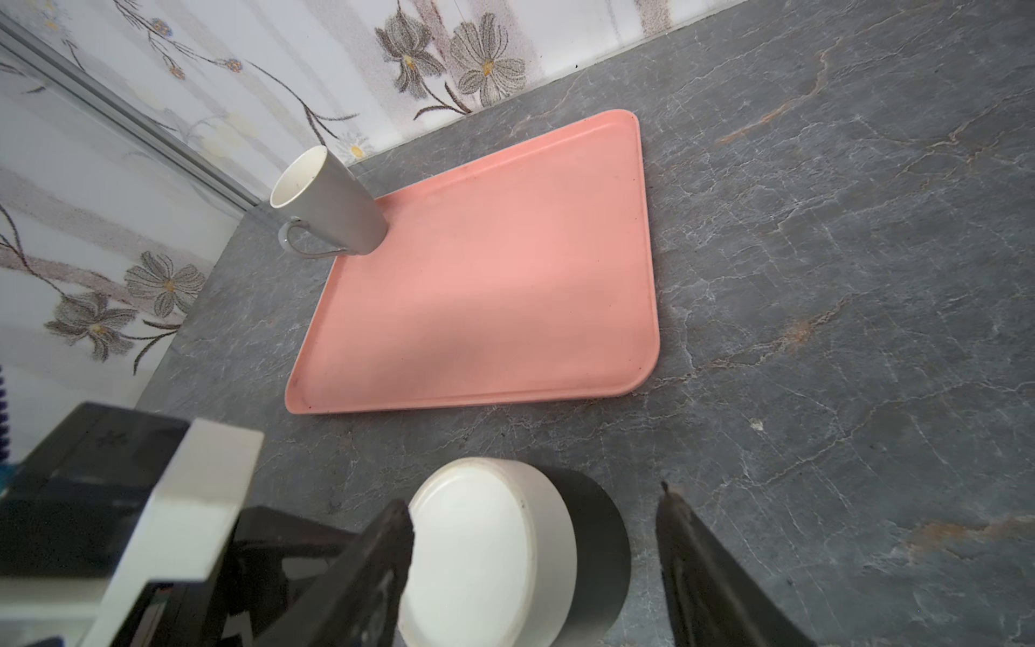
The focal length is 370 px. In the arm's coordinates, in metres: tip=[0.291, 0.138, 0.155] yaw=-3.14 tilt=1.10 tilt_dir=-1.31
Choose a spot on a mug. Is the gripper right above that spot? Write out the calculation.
Mug: at (325, 200)
Going straight down, the gripper lands at: (645, 542)
Gap right in the image: about -0.259 m
Gap up in the image: about 0.290 m
Image right, in the arm's axes = (cos(yaw), sin(yaw)) = (cos(-3.14), sin(-3.14)) = (-1.000, -0.002)
Image up, in the arm's axes = (-sin(yaw), cos(yaw)) = (0.002, -1.000)
Move = gap right * image right + gap up * image up = -0.259 * (-1.000, -0.002) + 0.290 * (0.002, -1.000) = (0.260, -0.289) m
New position = tip + move = (0.291, 0.138) + (0.260, -0.289) = (0.551, -0.151) m
Length of the move = sqrt(0.260^2 + (-0.289)^2) = 0.389 m
Lined up (within 0.02 m)? 0.389 >= 0.02, so no
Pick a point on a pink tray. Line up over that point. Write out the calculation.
Pink tray: at (497, 304)
Going straight down, the gripper lands at: (645, 542)
Gap right in the image: about -0.097 m
Gap up in the image: about 0.173 m
Image right, in the arm's axes = (cos(yaw), sin(yaw)) = (cos(-3.14), sin(-3.14)) = (-1.000, -0.002)
Image up, in the arm's axes = (-sin(yaw), cos(yaw)) = (0.002, -1.000)
Move = gap right * image right + gap up * image up = -0.097 * (-1.000, -0.002) + 0.173 * (0.002, -1.000) = (0.097, -0.173) m
New position = tip + move = (0.291, 0.138) + (0.097, -0.173) = (0.388, -0.035) m
Length of the move = sqrt(0.097^2 + (-0.173)^2) = 0.198 m
Lined up to begin with (within 0.02 m)? 0.198 >= 0.02, so no
